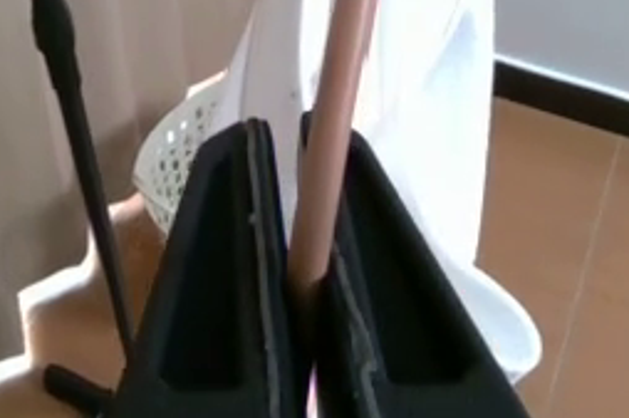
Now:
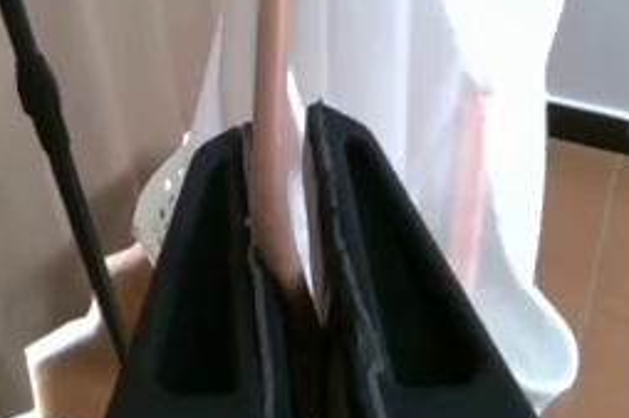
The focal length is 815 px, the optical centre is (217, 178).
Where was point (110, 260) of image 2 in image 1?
[112, 210]
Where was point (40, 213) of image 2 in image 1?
[41, 153]
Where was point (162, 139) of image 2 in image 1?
[167, 92]
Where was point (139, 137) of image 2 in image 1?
[145, 87]
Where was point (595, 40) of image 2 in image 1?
[609, 18]
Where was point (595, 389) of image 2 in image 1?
[580, 366]
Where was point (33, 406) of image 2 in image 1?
[23, 350]
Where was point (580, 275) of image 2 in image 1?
[575, 251]
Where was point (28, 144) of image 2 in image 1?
[33, 87]
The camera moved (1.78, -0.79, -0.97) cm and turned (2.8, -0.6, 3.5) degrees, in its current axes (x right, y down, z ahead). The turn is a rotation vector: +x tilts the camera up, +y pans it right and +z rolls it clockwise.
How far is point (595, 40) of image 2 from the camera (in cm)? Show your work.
In image 1: (609, 18)
Lens distortion: small
Without the rotation = (609, 18) rotated by (-2.8, 0.6, -3.5) degrees = (607, 35)
Shift in x = 607 - 595 = 12 px
Pixels from centre = 607 - 217 = 390 px
Depth = (focal length × move right - pixels from centre × move ahead) / shift = (815 × 1.78 - 390 × (-0.97)) / 12 = (1450.7 - (-378.3)) / 12 = 1829 / 12 = 152.4 cm
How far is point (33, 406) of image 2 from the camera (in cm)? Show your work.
In image 1: (23, 350)
Lens distortion: small
Without the rotation = (23, 350) rotated by (-2.8, 0.6, -3.5) degrees = (42, 403)
Shift in x = 42 - 33 = 9 px, too small to triangulate
Depth ≈ 136.1 cm
